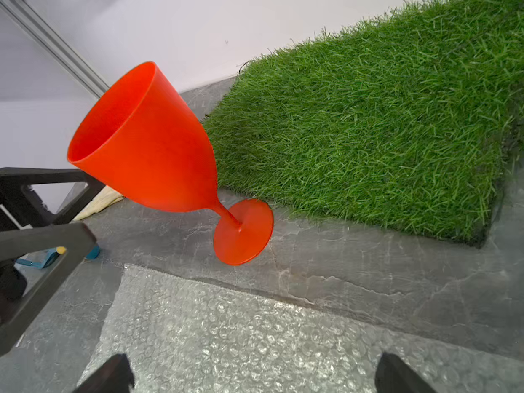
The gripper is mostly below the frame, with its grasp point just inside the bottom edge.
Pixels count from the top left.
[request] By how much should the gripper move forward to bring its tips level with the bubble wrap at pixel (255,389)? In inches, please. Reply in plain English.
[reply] Approx. 3.0 inches.
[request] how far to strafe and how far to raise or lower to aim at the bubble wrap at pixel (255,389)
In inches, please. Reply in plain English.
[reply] 0.1 inches right and 4.9 inches down, roughly.
